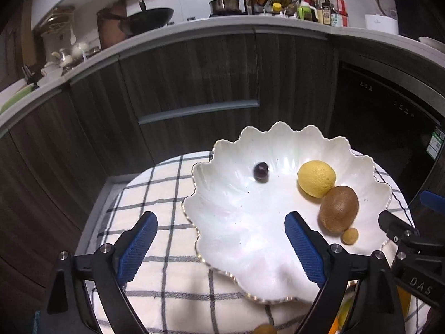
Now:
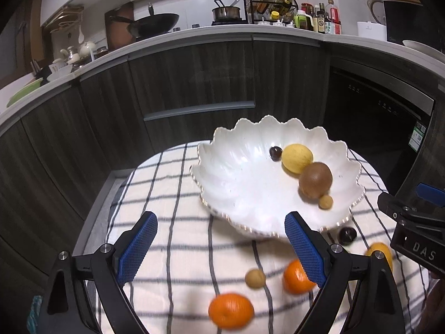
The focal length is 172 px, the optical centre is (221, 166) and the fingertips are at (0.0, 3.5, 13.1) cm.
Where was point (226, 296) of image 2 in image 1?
out of view
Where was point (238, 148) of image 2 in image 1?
[244, 165]
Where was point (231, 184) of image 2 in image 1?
[237, 214]
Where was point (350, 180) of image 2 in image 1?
[378, 206]
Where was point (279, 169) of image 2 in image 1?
[294, 191]
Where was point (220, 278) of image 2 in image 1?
[223, 333]
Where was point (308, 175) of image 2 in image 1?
[332, 205]
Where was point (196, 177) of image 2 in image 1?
[189, 211]
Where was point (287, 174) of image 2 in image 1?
[303, 198]
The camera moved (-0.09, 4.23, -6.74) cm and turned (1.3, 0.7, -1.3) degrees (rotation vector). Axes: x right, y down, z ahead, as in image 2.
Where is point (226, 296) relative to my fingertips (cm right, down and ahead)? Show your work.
In image 1: out of view, so can't triangulate
Depth ≈ 14.0 cm
Right of the camera ≈ 0.6 cm
Down from the camera ≈ 13.4 cm
From the fingertips = (right, down, depth) - fingertips = (0.6, 13.4, 14.0) - (0.0, 3.5, 13.1) = (0.6, 9.9, 0.9) cm
If I closed now, would that point be between the fingertips? no
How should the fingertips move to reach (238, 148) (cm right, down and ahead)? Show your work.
In image 1: (244, 165)
Lens distortion: small
With the camera's turn undone = (244, 165) rotated by (-1.3, -0.7, 1.3) degrees = (242, 169)
Shift in y = 169 - 148 = 21 px
Pixels from centre = 169 - 166 = 3 px
Depth = (focal length · move down - pixels from centre · move ahead) / shift = (172 · 4.23 - 3 · (-6.74)) / 21 = (727.56 - (-20.22)) / 21 = 747.78 / 21 = 35.6 cm
Right of the camera ≈ 3.7 cm
Down from the camera ≈ -3.6 cm
From the fingertips = (right, down, depth) - fingertips = (3.7, -3.6, 35.6) - (0.0, 3.5, 13.1) = (3.7, -7.1, 22.5) cm
If I closed now, would that point be between the fingertips? no
